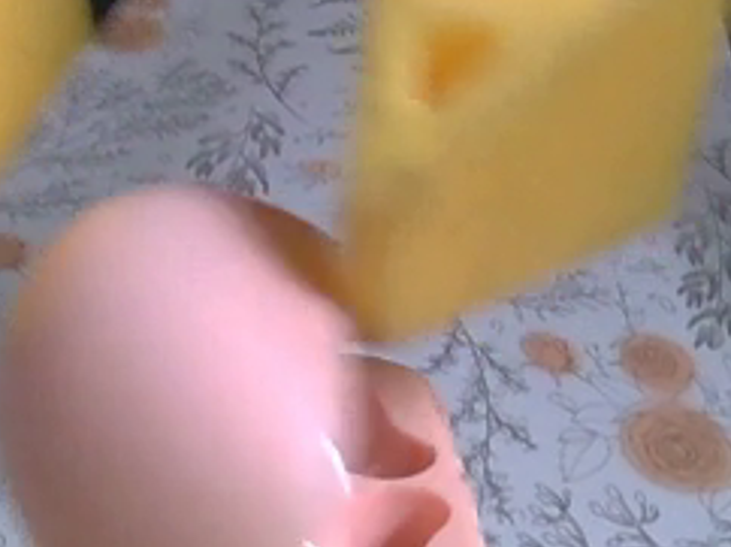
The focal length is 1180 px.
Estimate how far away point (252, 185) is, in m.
0.48
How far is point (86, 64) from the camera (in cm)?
54.7
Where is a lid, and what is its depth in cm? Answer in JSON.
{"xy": [176, 373], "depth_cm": 6.3}
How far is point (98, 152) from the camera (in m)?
0.49
